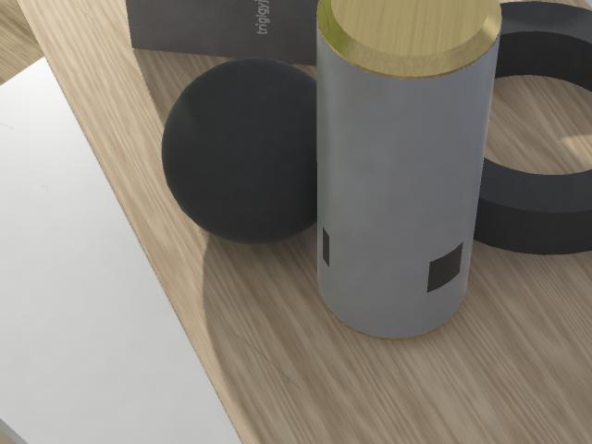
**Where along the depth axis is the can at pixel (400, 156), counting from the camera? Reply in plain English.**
The camera is separated from the can at pixel (400, 156) by 41.0 cm.

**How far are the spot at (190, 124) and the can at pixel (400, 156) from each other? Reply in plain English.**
The straight-line distance between the spot at (190, 124) and the can at pixel (400, 156) is 9.4 cm.

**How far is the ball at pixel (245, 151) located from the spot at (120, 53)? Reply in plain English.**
The 3D distance between the ball at pixel (245, 151) and the spot at (120, 53) comes to 13.7 cm.

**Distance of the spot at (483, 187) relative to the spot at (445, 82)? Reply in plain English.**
Straight-line distance, the spot at (445, 82) to the spot at (483, 187): 11.6 cm.

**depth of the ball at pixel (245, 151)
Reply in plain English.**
From where the picture was taken, the ball at pixel (245, 151) is about 46.5 cm away.

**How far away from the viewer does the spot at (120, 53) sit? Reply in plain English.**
Looking through the camera, the spot at (120, 53) is about 58.1 cm away.

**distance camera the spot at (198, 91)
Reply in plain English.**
In this image, the depth of the spot at (198, 91) is roughly 48.0 cm.

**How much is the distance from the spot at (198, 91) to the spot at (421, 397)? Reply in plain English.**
A straight line from the spot at (198, 91) to the spot at (421, 397) would be 12.9 cm long.

